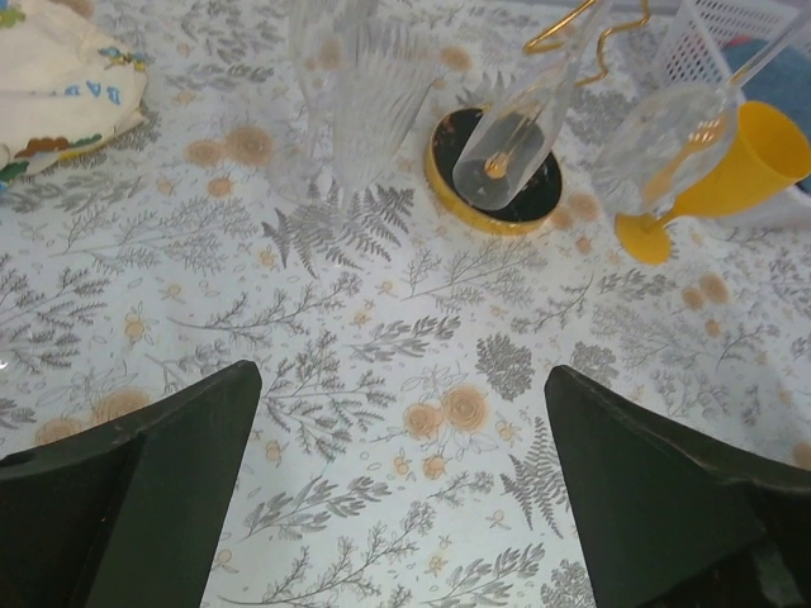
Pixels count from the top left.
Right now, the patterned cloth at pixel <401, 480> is 0.26 m from the gripper tips.
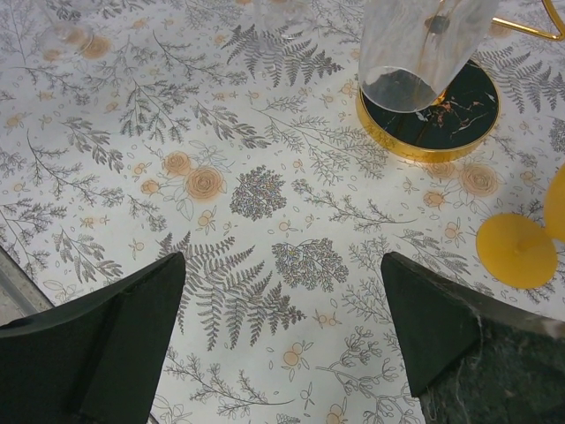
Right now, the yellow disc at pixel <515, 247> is 0.28 m from the gripper tips.
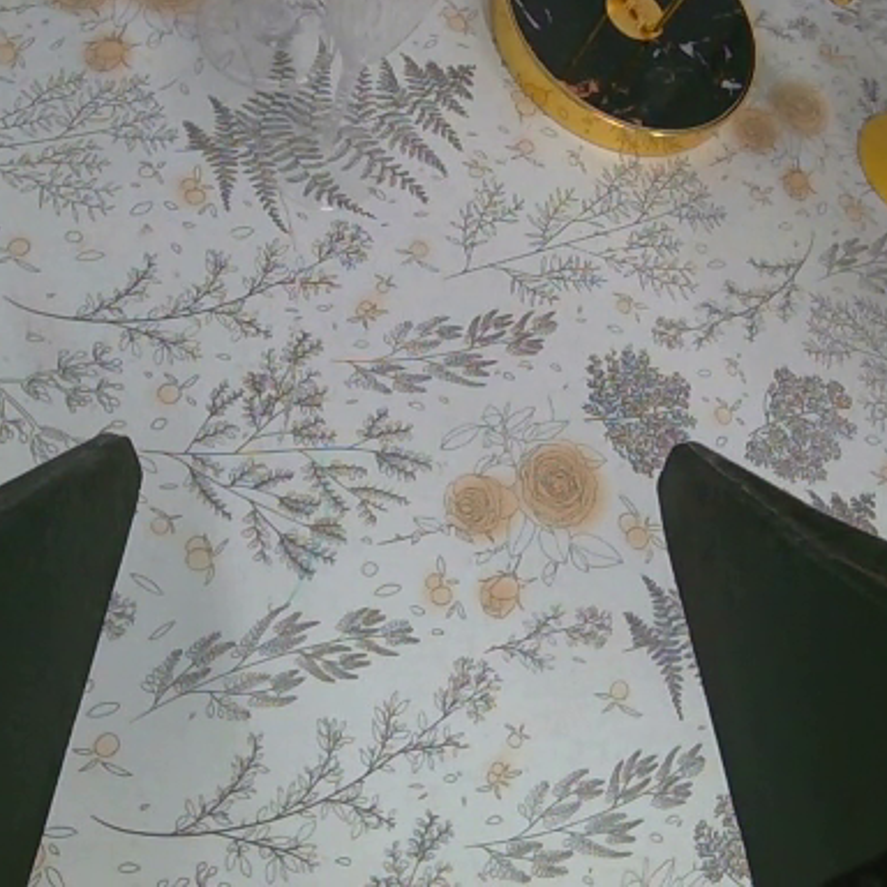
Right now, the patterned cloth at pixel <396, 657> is 0.24 m from the gripper tips.
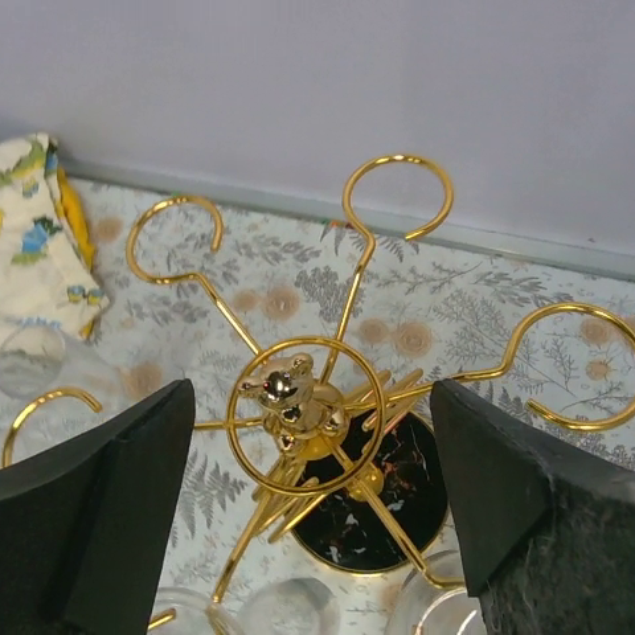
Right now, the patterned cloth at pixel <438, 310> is 0.41 m from the gripper tips.
